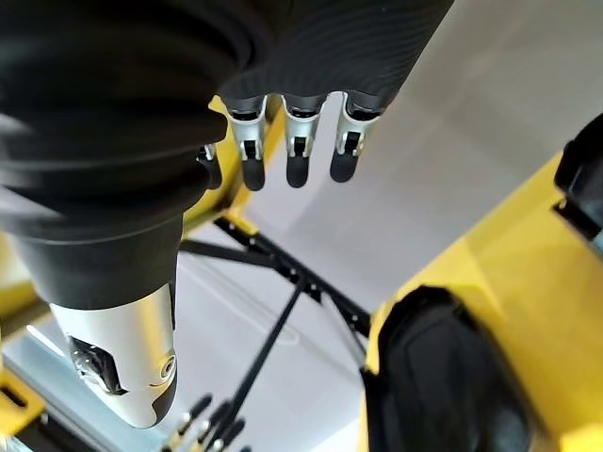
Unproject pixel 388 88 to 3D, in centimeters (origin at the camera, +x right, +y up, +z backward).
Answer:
(3.0, 4.5, -8.9)

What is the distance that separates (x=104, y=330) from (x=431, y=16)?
0.108 meters

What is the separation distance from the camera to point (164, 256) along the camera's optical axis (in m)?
0.073

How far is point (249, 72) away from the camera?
70 millimetres

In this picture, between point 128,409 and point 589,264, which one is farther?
point 589,264

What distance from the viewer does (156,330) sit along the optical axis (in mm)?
84

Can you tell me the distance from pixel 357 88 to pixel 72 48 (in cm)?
7.0

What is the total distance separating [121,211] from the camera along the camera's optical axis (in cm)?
5.7

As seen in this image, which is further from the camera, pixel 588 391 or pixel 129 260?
pixel 588 391

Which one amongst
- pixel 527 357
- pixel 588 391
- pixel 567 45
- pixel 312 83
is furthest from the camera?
pixel 567 45

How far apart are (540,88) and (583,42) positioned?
3.91 inches

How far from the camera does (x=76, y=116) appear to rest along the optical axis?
0.149 ft

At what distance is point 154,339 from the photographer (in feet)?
0.279

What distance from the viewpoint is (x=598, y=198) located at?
0.756ft

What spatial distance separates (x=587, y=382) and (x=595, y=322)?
0.175 feet

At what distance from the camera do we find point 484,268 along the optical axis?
1.346ft

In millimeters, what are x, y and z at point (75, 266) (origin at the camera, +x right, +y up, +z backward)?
(-45, -6, -63)

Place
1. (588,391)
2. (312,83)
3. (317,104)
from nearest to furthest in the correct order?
(312,83)
(317,104)
(588,391)

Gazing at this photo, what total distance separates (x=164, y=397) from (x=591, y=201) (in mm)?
327

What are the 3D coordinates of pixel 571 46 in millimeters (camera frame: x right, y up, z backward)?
(547, 374, -559)

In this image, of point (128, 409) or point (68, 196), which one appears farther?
point (128, 409)

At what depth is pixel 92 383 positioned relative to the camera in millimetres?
87
